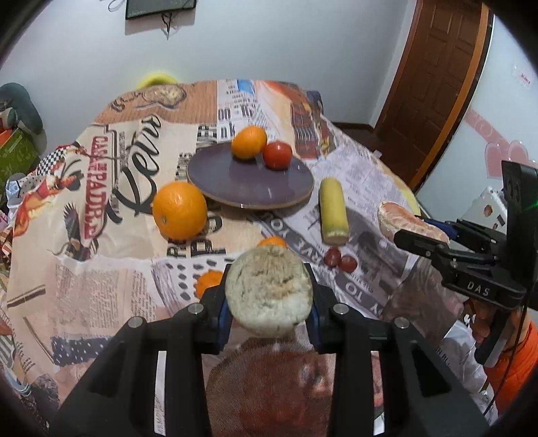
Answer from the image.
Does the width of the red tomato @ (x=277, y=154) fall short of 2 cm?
nope
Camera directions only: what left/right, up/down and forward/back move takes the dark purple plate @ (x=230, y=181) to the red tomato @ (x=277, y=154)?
7 cm right, 5 cm up, 2 cm forward
